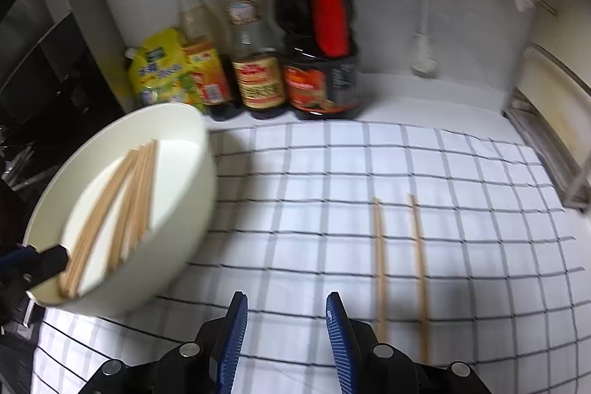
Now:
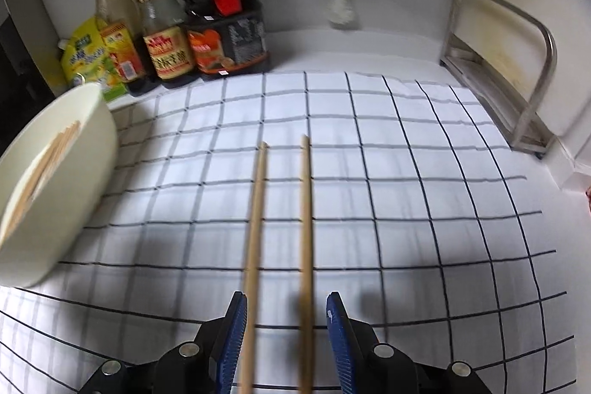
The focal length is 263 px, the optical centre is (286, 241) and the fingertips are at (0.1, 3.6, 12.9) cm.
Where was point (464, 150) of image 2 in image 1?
[531, 213]
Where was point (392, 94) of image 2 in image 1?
[475, 155]
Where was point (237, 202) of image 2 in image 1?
[361, 256]
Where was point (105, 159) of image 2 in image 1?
[212, 194]
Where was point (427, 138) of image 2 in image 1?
[503, 201]
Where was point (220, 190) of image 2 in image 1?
[341, 243]
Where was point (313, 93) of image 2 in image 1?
[413, 149]
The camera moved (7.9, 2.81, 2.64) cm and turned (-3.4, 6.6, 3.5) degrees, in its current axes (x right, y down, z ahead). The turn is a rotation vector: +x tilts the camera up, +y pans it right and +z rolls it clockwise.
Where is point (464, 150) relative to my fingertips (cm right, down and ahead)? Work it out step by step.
In image 1: (531, 213)
Lens distortion: too large to triangulate
Depth by eye ≈ 20.4 cm
Right of the camera ≈ 17.6 cm
Down from the camera ≈ -8.9 cm
From the fingertips = (right, down, depth) - fingertips = (17.6, -8.9, 20.4) - (0.1, 3.6, 12.9) = (17.5, -12.5, 7.5) cm
Would the fingertips close on that exact spot? no
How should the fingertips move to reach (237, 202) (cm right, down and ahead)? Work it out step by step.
In image 1: (361, 256)
Lens distortion: small
With the camera's turn undone = (361, 256) rotated by (3.4, -6.6, -3.5) degrees = (329, 237)
Disparity in x = 329 - 237 = 92 px
Pixels from centre = 329 - 286 = 43 px
Depth = (focal length × move right - pixels from centre × move ahead) / disparity = (263 × 7.9 - 43 × 2.64) / 92 = (2077.7 - 113.52) / 92 = 1964.18 / 92 = 21.3 cm
Right of the camera = (x - centre x) × depth / focal length = (237 - 286) × 21.3 / 263 = -4.0 cm
Down from the camera = (y - centre y) × depth / focal length = (202 - 241) × 21.3 / 263 = -3.2 cm
From the fingertips = (right, down, depth) - fingertips = (-4.0, -3.2, 21.3) - (0.1, 3.6, 12.9) = (-4.1, -6.8, 8.4) cm
Would the fingertips close on that exact spot? no
